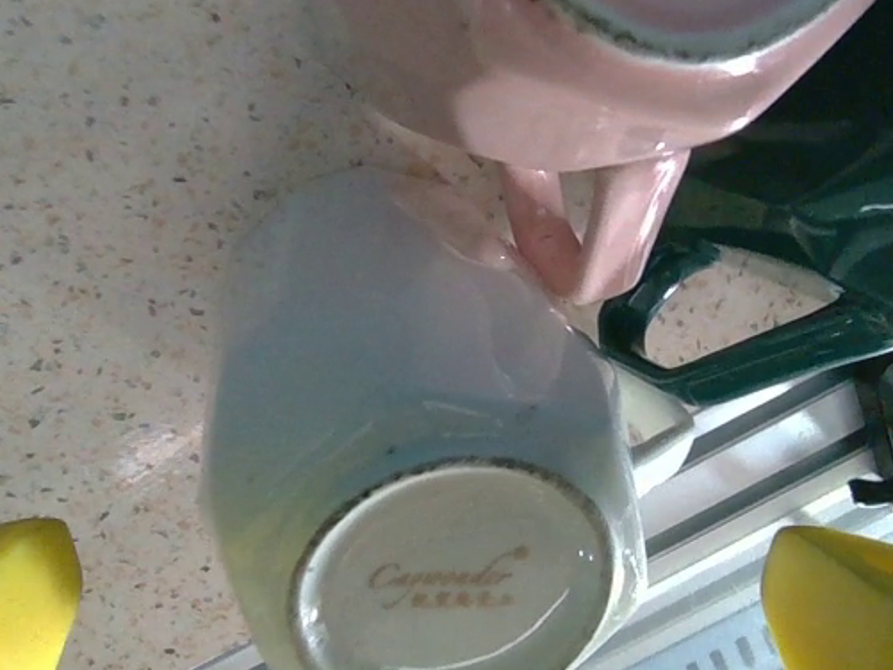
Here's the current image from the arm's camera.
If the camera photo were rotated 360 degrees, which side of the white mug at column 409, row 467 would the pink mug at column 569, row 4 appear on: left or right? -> right
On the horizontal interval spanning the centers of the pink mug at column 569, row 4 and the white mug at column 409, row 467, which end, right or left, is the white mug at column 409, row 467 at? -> left
